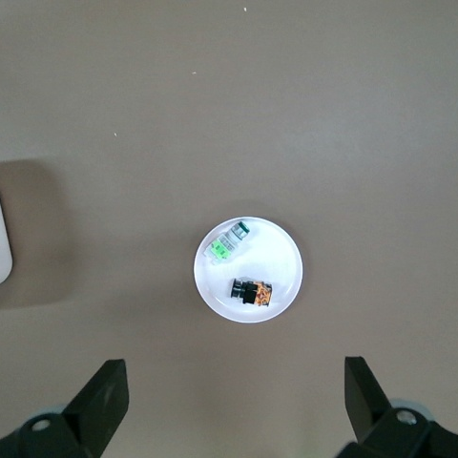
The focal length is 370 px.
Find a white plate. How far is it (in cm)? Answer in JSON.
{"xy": [267, 257], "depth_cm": 64.1}
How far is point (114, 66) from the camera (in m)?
0.606
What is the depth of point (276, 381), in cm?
67.2
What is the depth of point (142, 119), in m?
0.616
